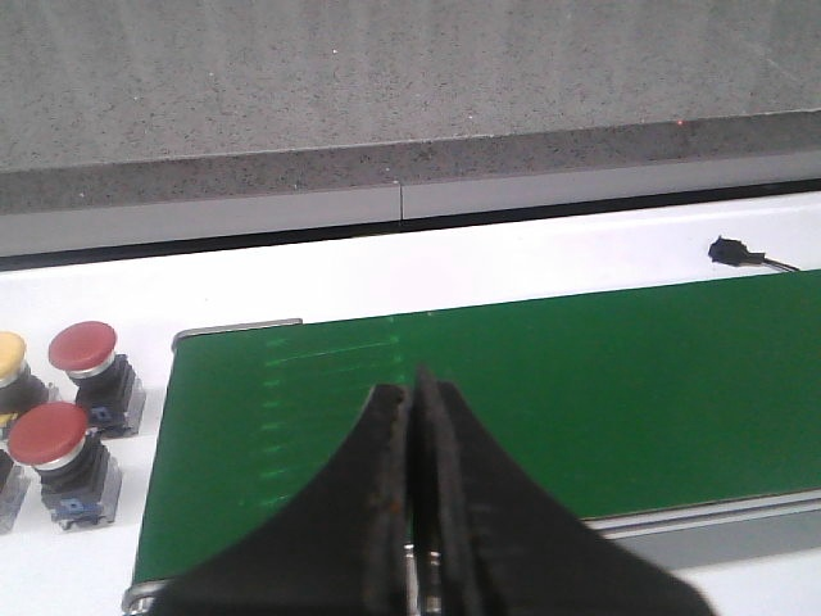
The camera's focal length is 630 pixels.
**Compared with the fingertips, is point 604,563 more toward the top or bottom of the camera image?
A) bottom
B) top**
A

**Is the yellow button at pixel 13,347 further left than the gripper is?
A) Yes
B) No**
A

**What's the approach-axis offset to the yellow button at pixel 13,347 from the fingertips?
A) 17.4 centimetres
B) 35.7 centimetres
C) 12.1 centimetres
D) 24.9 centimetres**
D

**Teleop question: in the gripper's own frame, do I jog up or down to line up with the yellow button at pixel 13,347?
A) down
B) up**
A

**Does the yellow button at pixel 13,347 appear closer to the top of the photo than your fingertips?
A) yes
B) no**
A

